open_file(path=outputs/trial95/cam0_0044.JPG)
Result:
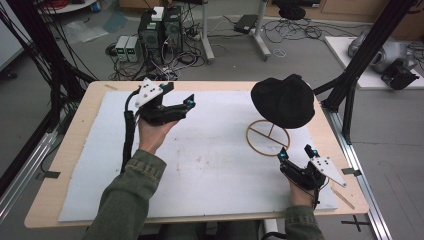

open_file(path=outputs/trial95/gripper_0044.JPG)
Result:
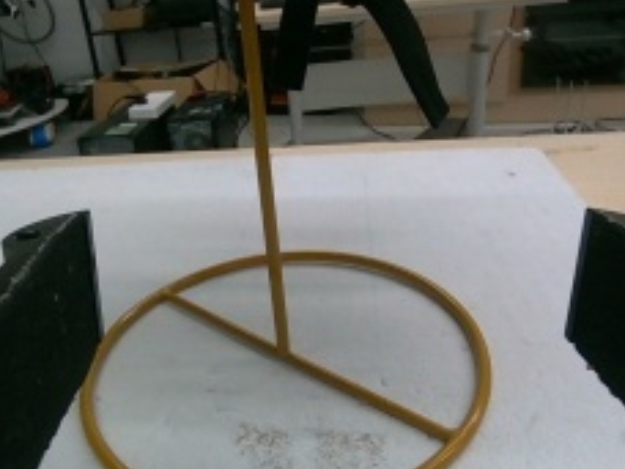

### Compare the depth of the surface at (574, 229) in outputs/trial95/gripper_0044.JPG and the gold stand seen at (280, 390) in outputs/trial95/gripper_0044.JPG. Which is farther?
the surface at (574, 229) in outputs/trial95/gripper_0044.JPG

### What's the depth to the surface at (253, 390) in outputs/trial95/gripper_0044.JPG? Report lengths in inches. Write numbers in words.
nine inches

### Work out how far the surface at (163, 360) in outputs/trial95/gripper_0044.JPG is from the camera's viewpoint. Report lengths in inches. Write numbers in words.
ten inches

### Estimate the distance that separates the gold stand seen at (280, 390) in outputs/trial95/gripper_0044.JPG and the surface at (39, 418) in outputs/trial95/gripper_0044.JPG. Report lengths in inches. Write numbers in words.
six inches

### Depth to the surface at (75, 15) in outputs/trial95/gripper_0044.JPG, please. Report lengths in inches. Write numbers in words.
one hundred twenty-four inches

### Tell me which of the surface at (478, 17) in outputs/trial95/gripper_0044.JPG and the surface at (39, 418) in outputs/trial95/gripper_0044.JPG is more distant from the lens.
the surface at (478, 17) in outputs/trial95/gripper_0044.JPG

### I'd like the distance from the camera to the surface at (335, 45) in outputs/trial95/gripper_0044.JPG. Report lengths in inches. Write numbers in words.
one hundred five inches

